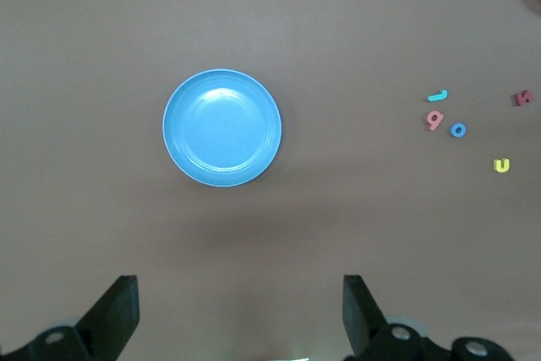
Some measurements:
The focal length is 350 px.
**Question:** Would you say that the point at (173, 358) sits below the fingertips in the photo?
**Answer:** yes

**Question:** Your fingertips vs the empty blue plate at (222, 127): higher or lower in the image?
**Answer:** lower

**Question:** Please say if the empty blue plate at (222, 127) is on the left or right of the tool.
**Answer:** left

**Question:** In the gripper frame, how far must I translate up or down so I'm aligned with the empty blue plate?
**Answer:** 2.6 inches up

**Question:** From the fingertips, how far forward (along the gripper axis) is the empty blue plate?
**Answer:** 17.2 inches

